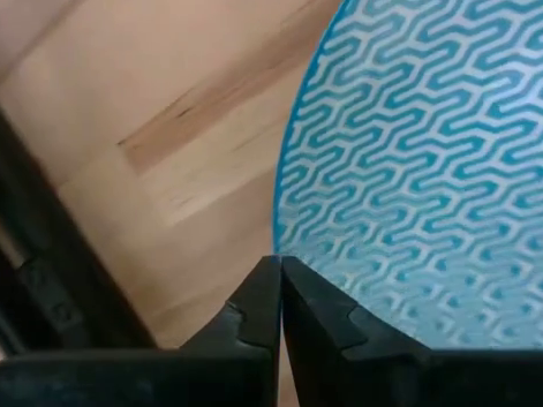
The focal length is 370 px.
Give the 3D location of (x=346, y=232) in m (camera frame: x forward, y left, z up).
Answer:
(0.146, -0.028, -0.011)

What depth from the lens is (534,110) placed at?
124 mm

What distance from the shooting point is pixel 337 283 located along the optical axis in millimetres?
150

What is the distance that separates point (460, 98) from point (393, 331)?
9.4 centimetres

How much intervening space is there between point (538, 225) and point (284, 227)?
0.288 feet

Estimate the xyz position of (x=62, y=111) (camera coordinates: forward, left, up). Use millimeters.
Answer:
(163, 95, 42)

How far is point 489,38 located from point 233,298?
0.113 m

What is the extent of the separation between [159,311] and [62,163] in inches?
3.40

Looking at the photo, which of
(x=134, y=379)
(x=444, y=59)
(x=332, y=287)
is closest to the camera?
(x=134, y=379)

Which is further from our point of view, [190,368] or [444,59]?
[444,59]

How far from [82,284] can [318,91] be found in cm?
13.2

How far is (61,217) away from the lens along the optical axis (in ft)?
0.565

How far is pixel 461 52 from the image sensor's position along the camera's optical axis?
0.124m

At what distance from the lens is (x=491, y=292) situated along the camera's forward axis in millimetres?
140

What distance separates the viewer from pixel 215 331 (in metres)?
0.062

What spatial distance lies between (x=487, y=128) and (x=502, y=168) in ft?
0.048

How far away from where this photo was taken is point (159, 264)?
0.176m

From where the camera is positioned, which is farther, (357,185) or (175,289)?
(175,289)

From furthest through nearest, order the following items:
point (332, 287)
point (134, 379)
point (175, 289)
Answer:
1. point (175, 289)
2. point (332, 287)
3. point (134, 379)

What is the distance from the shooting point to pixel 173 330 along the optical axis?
0.185 meters

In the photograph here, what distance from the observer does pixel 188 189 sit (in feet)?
0.528

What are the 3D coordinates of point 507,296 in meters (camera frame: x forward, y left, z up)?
(0.139, -0.085, -0.034)

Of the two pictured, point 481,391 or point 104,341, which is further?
point 104,341
